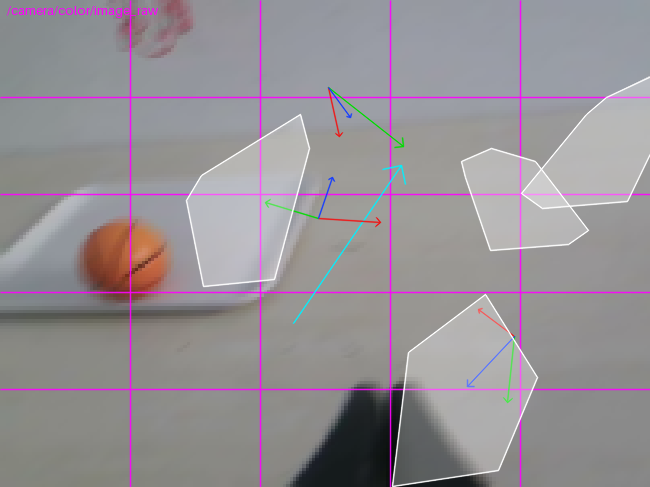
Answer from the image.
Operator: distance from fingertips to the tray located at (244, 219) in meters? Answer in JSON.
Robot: {"result_m": 0.442}
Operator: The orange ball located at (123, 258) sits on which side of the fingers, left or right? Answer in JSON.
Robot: {"result": "left"}
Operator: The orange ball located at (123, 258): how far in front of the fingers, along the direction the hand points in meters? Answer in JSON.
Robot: {"result_m": 0.299}
